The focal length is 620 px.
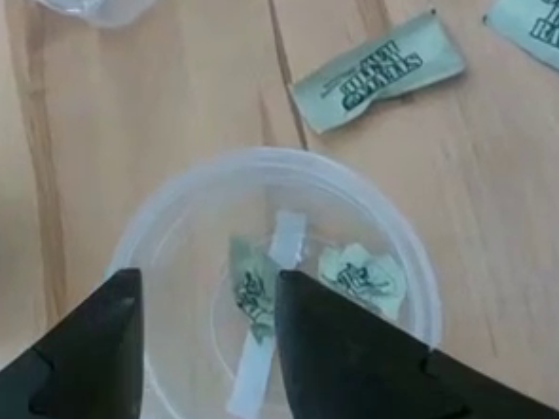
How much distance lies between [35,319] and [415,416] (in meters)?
0.243

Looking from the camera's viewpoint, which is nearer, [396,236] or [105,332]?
[105,332]

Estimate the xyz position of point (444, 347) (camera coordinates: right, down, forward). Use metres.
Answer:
(0.055, 0.047, 0.228)

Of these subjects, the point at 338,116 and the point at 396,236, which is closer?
the point at 396,236

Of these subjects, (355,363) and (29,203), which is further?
(29,203)

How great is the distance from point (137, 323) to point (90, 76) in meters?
0.229

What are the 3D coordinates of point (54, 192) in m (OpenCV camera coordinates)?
(-0.108, -0.008, 0.281)

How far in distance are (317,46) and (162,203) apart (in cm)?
10.1

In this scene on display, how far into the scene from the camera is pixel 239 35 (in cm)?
27.2

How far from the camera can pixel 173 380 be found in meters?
0.219

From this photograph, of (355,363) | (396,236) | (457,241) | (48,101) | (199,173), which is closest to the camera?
(355,363)

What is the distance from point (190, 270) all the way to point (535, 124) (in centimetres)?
13.8

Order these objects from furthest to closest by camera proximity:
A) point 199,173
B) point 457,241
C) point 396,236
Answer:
point 457,241, point 199,173, point 396,236

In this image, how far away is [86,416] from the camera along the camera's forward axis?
0.193 ft

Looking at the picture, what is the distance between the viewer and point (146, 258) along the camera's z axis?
213mm

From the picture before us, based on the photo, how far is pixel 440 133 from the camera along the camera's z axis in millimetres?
243

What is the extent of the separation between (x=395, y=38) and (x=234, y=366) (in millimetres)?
142

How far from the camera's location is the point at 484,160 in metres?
0.237

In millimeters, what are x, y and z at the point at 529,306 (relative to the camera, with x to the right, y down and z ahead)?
(81, 32, 225)

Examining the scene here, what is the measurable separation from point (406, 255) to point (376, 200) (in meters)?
0.018

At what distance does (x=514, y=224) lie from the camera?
0.231m

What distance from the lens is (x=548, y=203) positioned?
0.230 metres

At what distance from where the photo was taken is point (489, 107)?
0.789 ft
